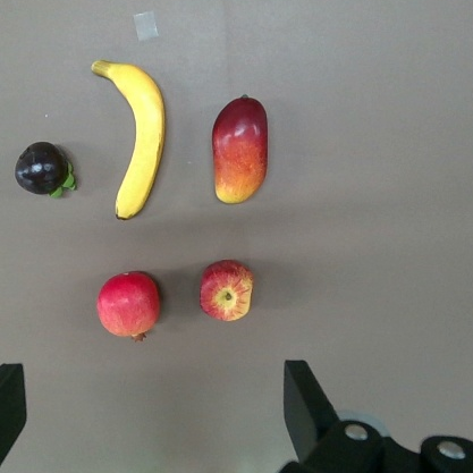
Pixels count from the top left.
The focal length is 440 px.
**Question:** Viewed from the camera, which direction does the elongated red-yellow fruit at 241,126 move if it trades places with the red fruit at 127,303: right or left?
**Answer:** left

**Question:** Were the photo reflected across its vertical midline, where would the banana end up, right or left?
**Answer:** right

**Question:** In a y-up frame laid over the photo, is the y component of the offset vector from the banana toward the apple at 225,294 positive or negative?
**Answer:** negative

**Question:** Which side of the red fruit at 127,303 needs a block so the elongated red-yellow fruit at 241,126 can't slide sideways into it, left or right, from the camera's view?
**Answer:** right

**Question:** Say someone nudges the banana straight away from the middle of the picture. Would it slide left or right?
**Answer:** left

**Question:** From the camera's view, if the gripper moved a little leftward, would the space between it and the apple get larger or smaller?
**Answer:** larger

